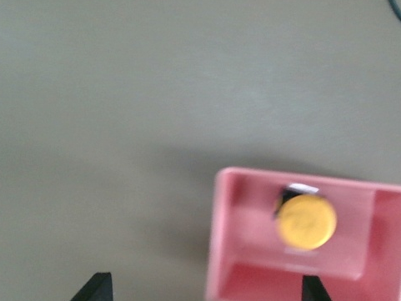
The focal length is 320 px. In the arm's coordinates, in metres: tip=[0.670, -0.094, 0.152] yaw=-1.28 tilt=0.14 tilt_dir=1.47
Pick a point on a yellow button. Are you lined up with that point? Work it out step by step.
Yellow button: at (304, 221)
Going straight down, the gripper lands at: (238, 217)
Offset right in the picture: about 0.055 m
Offset up in the picture: about 0.015 m
Picture right, in the arm's axes = (cos(yaw), sin(yaw)) = (cos(-1.28), sin(-1.28)) = (0.287, -0.958)
Picture up, in the arm's axes = (-sin(yaw), cos(yaw)) = (0.958, 0.287)
Move = offset right * picture right + offset up * picture up = 0.055 * (0.287, -0.958) + 0.015 * (0.958, 0.287) = (0.030, -0.048) m
Target = tip + move = (0.670, -0.094) + (0.030, -0.048) = (0.700, -0.142) m
Distance to move = sqrt(0.030^2 + (-0.048)^2) = 0.057 m
Lined up (within 0.02 m)? 0.057 >= 0.02, so no
